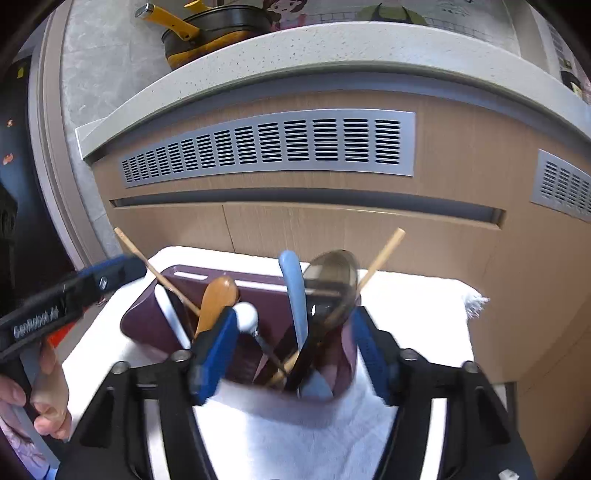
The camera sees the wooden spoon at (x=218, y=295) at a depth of 17.2 cm.
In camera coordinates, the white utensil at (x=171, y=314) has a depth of 18.3 cm.
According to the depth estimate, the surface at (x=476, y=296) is 27.6 cm from the camera.
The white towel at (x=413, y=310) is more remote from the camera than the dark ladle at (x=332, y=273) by 11.1 cm.
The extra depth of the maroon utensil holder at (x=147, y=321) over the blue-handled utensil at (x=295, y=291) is 3.0 cm.
